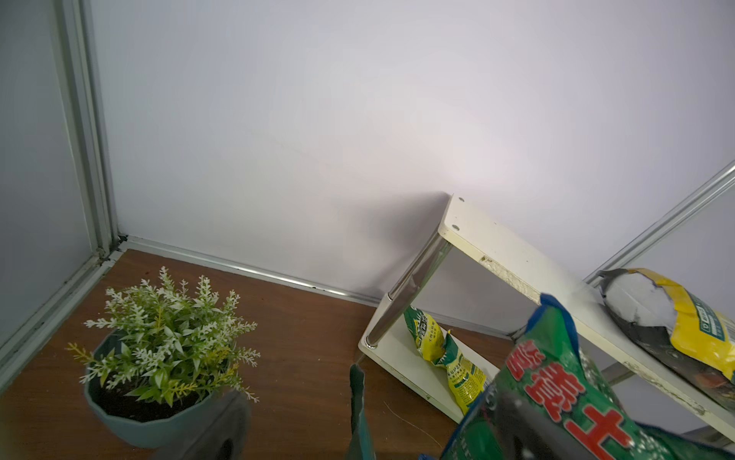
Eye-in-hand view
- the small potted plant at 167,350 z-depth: 25.4 centimeters
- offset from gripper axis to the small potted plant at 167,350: Left: 19.7 centimeters, down: 11.0 centimeters
